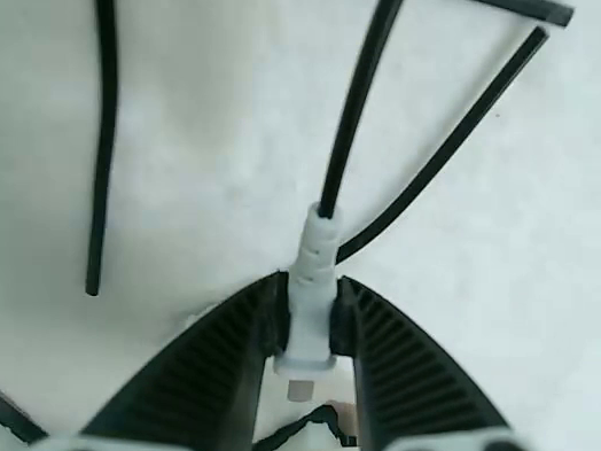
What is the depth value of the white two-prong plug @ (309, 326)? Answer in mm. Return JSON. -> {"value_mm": 130}
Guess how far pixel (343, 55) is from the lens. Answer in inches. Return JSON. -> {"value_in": 6.0}
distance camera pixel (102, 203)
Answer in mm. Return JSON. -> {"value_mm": 186}
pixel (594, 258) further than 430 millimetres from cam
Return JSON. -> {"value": false}
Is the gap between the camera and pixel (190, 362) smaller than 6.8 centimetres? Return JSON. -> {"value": false}
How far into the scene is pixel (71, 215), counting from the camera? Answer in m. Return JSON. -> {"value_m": 0.193}
